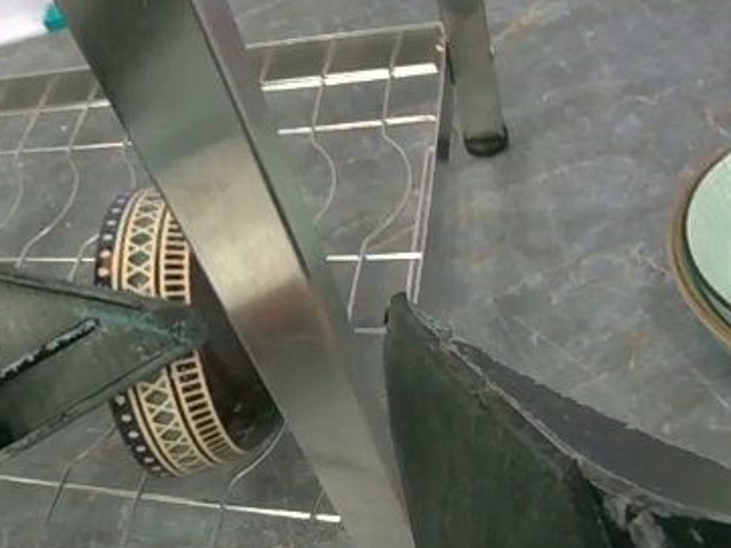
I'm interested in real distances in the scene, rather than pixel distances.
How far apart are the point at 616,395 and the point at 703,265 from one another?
0.072 m

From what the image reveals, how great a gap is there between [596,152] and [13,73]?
44.3cm

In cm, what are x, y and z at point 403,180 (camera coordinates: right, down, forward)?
(1.8, -5.1, 48.7)

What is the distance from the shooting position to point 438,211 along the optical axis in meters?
0.469

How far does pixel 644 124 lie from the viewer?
47.4cm

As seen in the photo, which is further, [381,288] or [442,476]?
[381,288]

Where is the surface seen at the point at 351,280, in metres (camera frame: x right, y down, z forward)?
(-0.009, 0.003, 0.454)

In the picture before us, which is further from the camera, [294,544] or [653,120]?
[653,120]

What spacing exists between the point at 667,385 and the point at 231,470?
188 mm

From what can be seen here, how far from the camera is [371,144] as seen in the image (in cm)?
50.9

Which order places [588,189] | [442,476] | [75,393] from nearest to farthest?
[442,476], [75,393], [588,189]

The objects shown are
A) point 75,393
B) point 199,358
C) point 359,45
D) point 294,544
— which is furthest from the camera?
point 359,45

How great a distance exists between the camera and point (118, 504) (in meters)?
0.406

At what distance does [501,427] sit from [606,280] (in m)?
0.340

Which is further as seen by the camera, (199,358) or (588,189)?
(588,189)

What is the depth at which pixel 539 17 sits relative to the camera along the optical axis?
0.540 m

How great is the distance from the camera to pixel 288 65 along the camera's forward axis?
21.81 inches

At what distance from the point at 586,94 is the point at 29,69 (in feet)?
1.359

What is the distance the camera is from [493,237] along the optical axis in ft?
1.483

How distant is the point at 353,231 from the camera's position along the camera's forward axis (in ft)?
1.553

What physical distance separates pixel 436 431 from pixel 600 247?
1.087 ft

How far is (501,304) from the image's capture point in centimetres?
42.8

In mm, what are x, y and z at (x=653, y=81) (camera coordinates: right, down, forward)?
(146, -102, 489)
